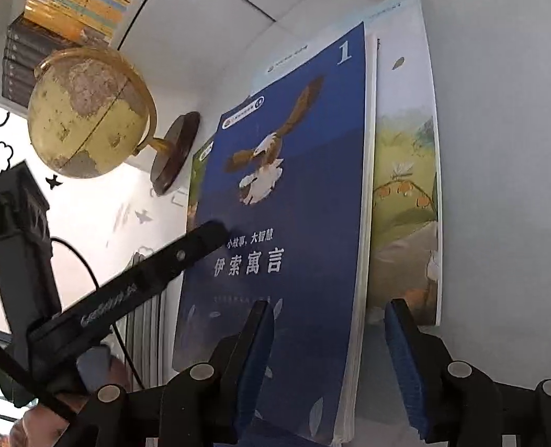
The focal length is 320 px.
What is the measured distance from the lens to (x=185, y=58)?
445mm

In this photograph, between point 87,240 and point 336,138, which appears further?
point 87,240

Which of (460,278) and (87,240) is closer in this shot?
(460,278)

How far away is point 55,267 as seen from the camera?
1.38m

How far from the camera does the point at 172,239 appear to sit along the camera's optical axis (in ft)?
1.21

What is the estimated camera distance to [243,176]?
0.723ft

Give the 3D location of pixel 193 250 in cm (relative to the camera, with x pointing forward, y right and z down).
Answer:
(19.2, -5.0, 1.6)

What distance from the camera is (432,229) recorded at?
0.12 metres

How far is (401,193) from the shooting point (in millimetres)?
136

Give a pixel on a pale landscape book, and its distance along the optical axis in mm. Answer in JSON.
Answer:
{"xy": [406, 150], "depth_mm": 141}

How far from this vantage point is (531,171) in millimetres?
95

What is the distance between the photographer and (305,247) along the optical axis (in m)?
0.16

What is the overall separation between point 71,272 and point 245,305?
5.429 feet

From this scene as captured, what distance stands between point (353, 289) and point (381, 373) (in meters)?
0.04

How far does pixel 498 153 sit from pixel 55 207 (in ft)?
6.14

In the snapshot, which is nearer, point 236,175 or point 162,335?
point 236,175

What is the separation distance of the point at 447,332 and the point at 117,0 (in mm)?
574

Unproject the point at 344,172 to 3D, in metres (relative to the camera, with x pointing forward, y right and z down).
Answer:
(0.152, 0.033, -0.025)
